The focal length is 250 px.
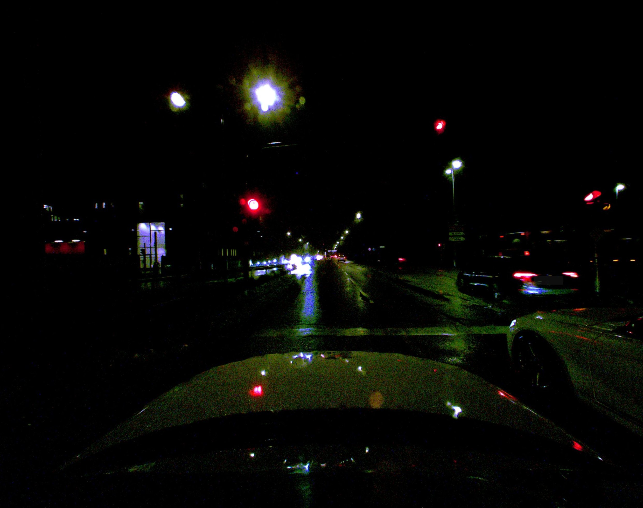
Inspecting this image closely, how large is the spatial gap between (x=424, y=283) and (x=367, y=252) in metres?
39.8

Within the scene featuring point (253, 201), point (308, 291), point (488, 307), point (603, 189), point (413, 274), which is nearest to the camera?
point (488, 307)

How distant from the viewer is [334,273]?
21380 mm

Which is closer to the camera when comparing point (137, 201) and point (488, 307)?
point (488, 307)

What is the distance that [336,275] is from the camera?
18.8m

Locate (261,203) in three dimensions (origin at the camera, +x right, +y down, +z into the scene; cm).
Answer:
(-210, -175, 887)

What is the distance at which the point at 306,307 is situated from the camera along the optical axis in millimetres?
7568

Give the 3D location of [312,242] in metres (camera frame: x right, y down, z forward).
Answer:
(-1.49, -1.96, 42.49)

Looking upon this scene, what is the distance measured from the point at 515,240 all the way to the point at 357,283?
15.1 metres

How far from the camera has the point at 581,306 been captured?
2.84 m

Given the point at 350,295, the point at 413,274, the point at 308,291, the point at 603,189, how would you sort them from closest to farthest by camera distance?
the point at 350,295, the point at 308,291, the point at 413,274, the point at 603,189

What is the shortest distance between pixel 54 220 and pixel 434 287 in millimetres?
12103

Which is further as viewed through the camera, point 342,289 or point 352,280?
point 352,280

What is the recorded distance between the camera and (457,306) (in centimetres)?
732

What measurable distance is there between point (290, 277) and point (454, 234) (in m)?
18.6

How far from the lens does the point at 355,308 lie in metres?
7.28

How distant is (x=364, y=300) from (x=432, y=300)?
7.49 feet

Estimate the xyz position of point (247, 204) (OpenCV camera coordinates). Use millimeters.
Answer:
(-2580, -1709, 8936)

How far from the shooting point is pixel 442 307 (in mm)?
7232

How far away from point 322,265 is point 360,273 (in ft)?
72.6

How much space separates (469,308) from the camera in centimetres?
705

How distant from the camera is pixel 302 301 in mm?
8793

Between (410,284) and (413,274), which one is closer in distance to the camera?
(410,284)
